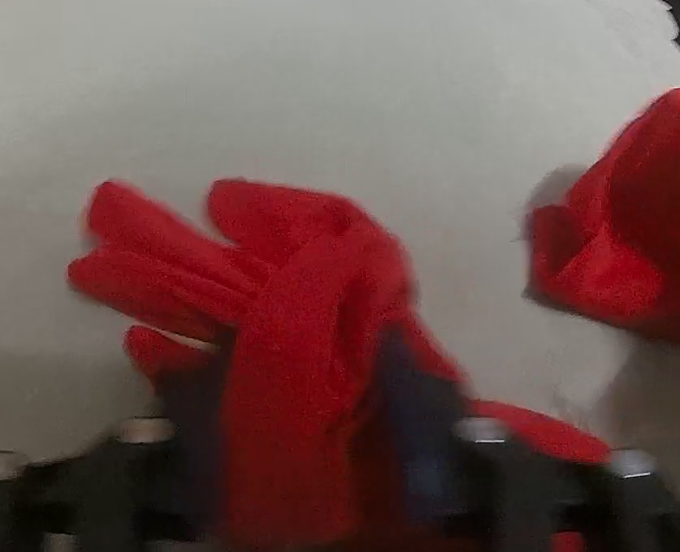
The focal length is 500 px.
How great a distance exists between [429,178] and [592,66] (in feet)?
0.510

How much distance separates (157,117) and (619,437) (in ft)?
0.627

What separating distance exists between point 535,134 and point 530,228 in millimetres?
55

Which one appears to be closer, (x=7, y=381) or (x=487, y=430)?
(x=487, y=430)

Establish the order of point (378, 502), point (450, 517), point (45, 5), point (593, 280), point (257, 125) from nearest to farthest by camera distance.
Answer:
point (450, 517)
point (378, 502)
point (593, 280)
point (257, 125)
point (45, 5)

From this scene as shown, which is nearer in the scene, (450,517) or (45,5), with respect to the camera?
(450,517)

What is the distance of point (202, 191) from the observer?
0.154 metres

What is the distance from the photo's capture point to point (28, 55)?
7.27 inches

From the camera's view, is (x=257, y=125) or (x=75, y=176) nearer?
(x=75, y=176)

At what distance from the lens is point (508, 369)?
0.134 meters

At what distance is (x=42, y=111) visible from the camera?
0.166 metres

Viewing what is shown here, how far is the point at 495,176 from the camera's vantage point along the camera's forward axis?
17.6 centimetres

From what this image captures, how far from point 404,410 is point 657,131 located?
0.114 m

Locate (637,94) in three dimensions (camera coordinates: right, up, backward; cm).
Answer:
(17.0, 9.6, -23.1)

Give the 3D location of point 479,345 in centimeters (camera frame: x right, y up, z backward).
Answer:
(4.0, -2.0, -13.8)

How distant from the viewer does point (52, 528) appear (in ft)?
0.215

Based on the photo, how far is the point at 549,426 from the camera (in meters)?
0.117

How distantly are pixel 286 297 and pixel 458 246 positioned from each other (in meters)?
0.067

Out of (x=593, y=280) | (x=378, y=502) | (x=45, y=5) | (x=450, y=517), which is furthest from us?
(x=45, y=5)

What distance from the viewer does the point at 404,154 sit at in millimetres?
176

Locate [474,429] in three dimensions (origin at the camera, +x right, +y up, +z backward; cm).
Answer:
(2.4, -2.7, -8.3)

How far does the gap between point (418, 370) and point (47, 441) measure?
3.61 inches

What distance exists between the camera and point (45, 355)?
0.384 ft
